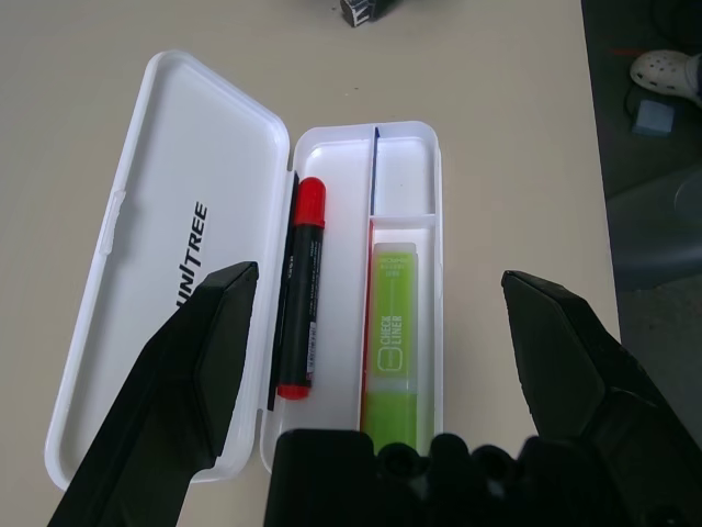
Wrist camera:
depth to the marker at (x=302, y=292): 23.0 cm.
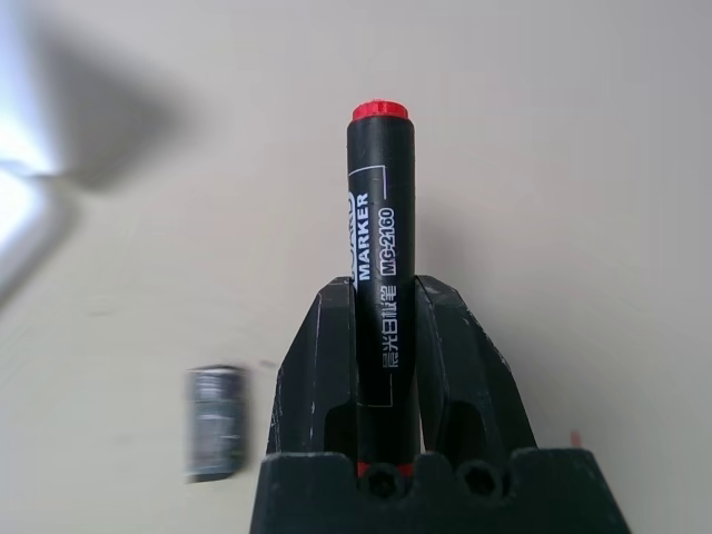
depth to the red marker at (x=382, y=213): 11.2 cm.
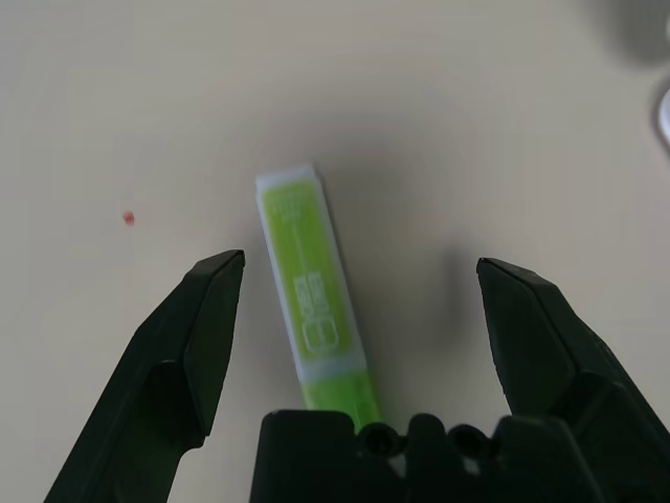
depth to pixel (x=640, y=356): 14.6 cm.
